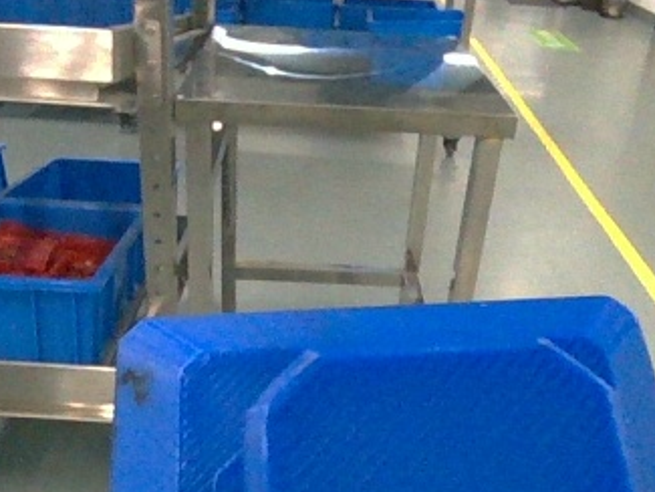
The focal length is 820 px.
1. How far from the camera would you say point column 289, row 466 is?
Around 6.2 cm.
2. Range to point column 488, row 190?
Around 136.9 cm.
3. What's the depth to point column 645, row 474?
Around 6.6 cm.
